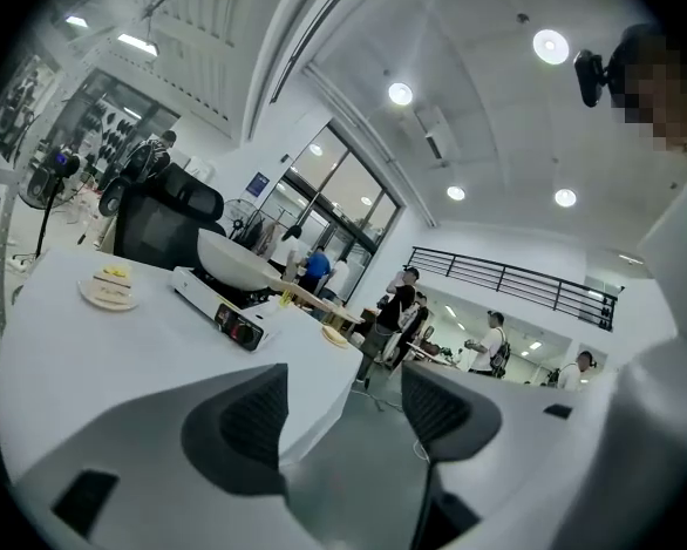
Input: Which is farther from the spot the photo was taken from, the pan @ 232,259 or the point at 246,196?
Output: the point at 246,196
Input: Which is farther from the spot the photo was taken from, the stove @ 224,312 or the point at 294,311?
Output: the point at 294,311
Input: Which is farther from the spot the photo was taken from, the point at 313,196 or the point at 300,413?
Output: the point at 313,196
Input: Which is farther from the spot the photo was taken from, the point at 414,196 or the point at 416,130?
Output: the point at 414,196
